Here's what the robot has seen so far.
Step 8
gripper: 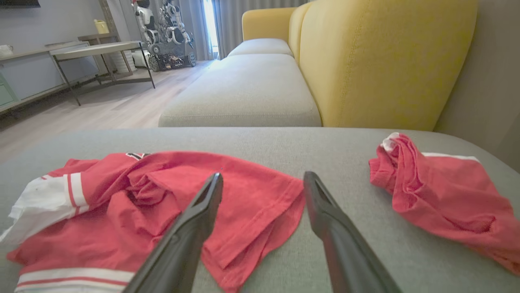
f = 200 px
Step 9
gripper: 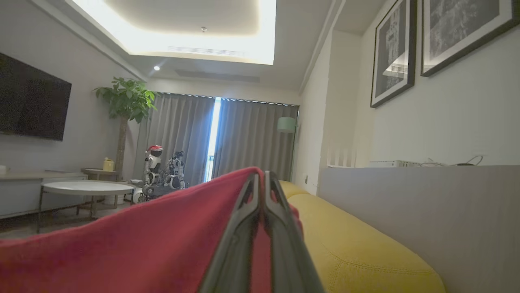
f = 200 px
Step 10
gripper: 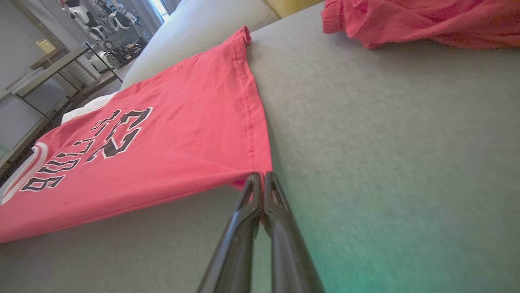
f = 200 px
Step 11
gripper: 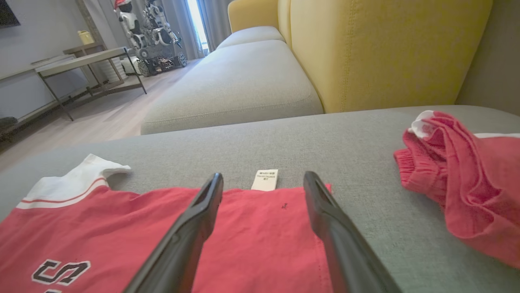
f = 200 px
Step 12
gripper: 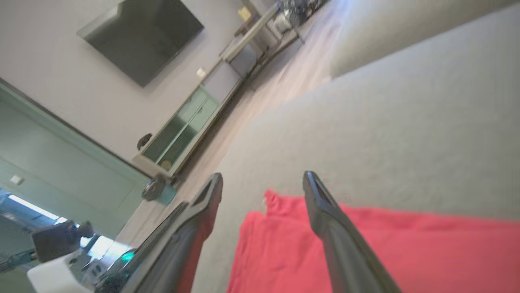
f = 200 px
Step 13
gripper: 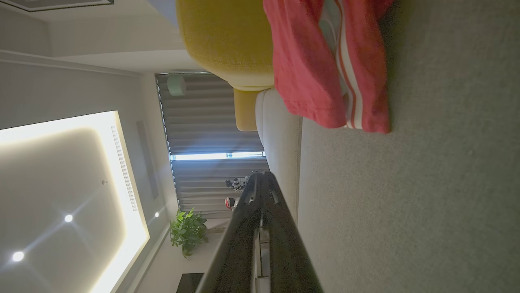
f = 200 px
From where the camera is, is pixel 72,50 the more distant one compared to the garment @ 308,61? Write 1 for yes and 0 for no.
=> 1
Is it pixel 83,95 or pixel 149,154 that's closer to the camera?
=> Pixel 83,95
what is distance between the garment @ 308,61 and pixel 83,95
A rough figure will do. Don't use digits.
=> Three hundred eight centimetres
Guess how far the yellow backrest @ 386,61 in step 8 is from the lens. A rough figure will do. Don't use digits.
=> Forty-seven centimetres
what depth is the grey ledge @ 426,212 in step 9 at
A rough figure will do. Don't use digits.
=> Fifty-two centimetres
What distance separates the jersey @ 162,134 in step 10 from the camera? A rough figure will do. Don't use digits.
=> Twenty-one centimetres
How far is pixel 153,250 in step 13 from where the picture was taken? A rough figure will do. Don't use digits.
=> Three hundred sixty-one centimetres
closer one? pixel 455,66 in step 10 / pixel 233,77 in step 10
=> Pixel 455,66 in step 10
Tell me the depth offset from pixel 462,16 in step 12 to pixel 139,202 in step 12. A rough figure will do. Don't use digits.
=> Two hundred three centimetres
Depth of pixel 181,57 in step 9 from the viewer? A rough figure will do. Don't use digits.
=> Three hundred six centimetres
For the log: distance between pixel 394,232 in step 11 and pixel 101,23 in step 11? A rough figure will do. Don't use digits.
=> Four hundred nineteen centimetres
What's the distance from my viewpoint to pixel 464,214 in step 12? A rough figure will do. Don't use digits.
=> Twelve centimetres
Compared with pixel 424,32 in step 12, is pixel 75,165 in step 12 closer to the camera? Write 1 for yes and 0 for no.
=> 0
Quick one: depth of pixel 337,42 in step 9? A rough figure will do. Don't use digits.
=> One hundred eighty-four centimetres
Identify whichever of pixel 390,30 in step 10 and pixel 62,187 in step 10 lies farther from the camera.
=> Pixel 62,187 in step 10
